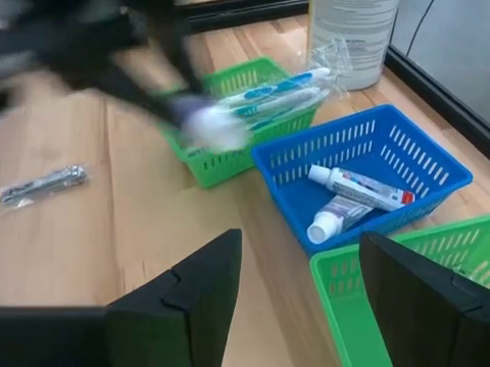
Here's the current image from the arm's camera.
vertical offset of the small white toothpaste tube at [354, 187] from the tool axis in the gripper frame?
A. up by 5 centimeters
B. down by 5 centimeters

B. down by 5 centimeters

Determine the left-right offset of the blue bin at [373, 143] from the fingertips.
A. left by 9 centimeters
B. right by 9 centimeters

B. right by 9 centimeters

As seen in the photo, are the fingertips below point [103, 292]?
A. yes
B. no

B. no

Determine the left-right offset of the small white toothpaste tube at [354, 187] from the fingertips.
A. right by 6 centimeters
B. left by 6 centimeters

A. right by 6 centimeters

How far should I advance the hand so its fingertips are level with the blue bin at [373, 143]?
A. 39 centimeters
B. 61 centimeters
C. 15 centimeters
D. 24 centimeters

D. 24 centimeters

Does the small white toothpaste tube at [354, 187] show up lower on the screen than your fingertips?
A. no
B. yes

A. no

